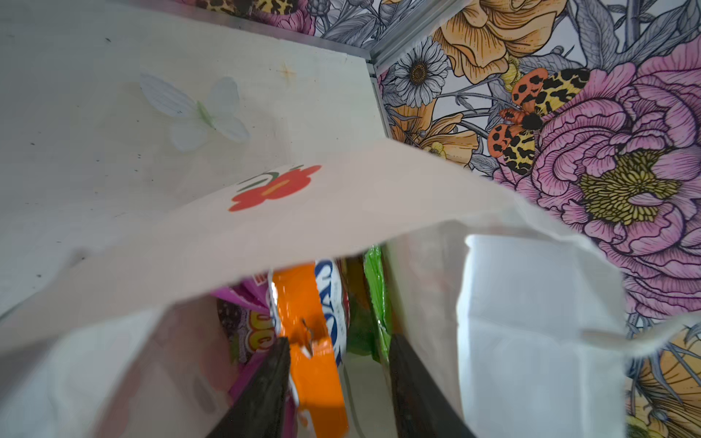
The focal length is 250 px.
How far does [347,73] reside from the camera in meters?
0.464

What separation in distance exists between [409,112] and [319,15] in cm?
25.9

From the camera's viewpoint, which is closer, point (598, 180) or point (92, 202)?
point (92, 202)

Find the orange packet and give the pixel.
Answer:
(303, 300)

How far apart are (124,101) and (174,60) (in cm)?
7.4

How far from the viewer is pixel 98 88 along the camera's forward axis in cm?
23.8

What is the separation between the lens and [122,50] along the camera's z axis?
10.05 inches

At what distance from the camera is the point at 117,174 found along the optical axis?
237mm

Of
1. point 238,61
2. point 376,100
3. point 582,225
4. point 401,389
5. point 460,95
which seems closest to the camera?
point 401,389

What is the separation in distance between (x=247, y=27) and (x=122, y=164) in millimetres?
257

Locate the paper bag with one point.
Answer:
[341, 212]

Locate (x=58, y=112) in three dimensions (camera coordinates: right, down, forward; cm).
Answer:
(-25.3, -8.2, 21.9)

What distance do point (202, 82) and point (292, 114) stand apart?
12.1cm

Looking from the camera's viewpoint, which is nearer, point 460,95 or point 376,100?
point 460,95

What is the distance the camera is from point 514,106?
415 millimetres

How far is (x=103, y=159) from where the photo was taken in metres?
0.232

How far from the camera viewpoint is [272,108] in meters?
0.355

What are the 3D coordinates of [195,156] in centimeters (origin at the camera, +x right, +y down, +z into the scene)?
(-16.7, -5.9, 28.2)

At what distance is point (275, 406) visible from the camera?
0.074m
